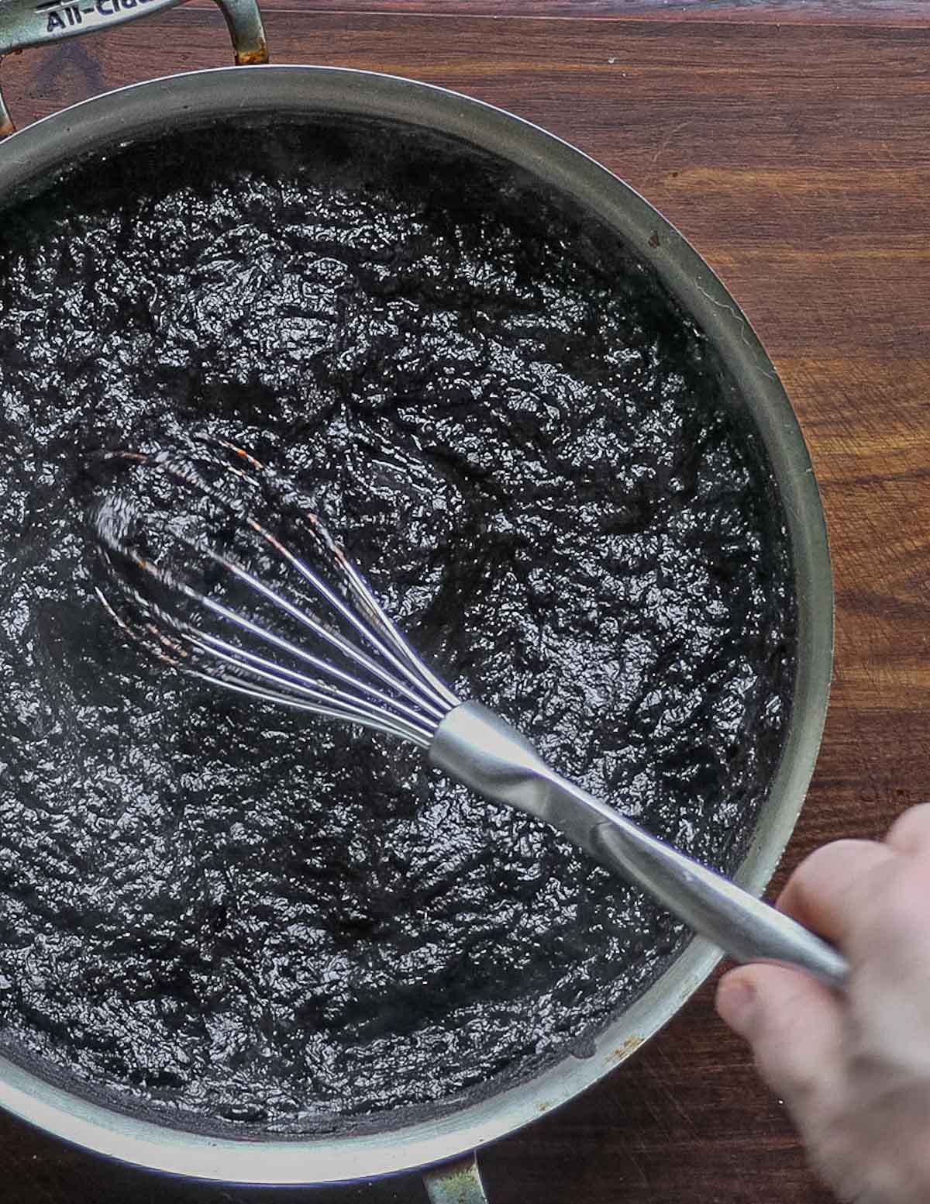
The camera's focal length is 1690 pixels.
<question>The whisk handle @ <625, 846> from the whisk @ <359, 666>, distance?
[A] 6.9 centimetres [B] 63.9 centimetres [C] 14.6 centimetres [D] 30.5 centimetres</question>
<answer>C</answer>
<question>Between the whisk handle @ <625, 846> and the whisk @ <359, 666>, which is further from where the shot was taken?
[A] the whisk [B] the whisk handle</question>
<answer>A</answer>
<question>Depth estimate for point <4, 958>, please.
[A] 32.0 centimetres [B] 117.8 centimetres [C] 49.4 centimetres [D] 76.3 centimetres</question>
<answer>C</answer>
